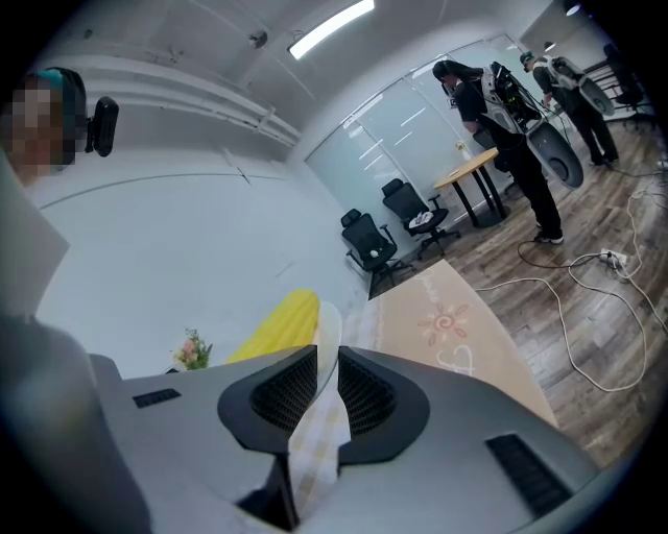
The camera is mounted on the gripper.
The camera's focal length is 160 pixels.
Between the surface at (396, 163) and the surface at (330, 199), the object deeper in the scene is the surface at (330, 199).
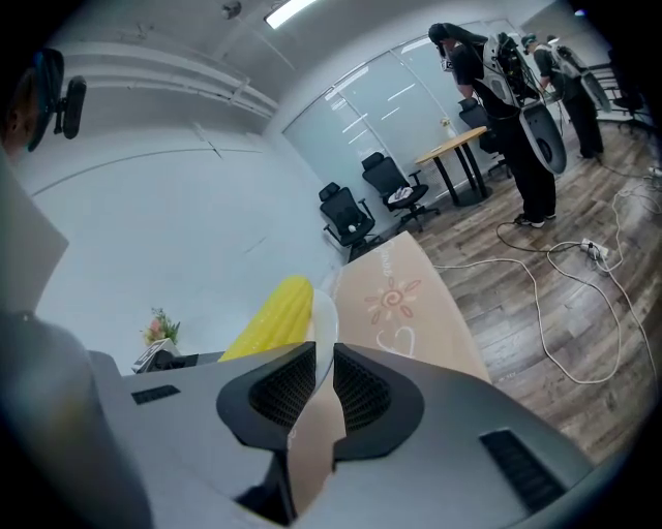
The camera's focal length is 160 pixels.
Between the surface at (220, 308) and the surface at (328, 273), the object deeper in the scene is the surface at (328, 273).
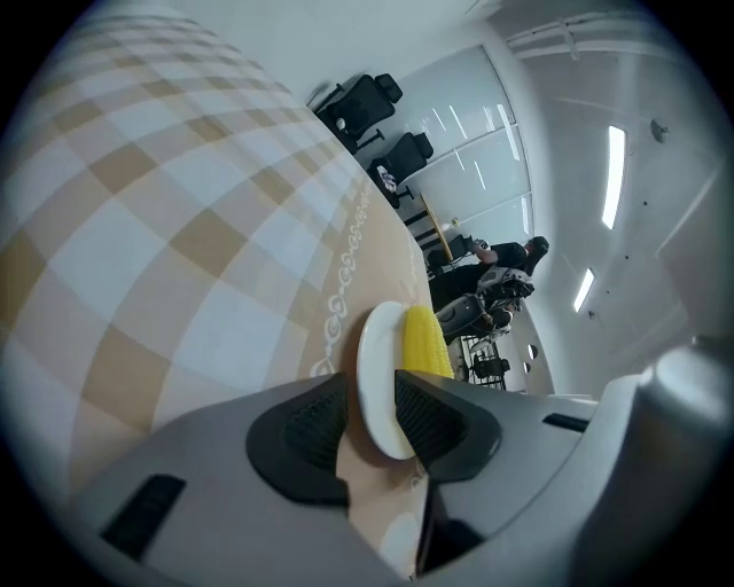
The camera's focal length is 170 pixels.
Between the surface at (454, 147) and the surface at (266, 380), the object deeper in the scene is the surface at (454, 147).
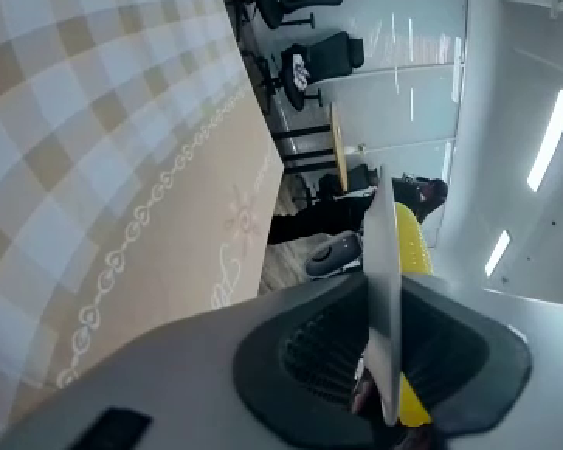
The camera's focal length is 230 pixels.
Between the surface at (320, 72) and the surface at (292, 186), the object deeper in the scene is the surface at (292, 186).
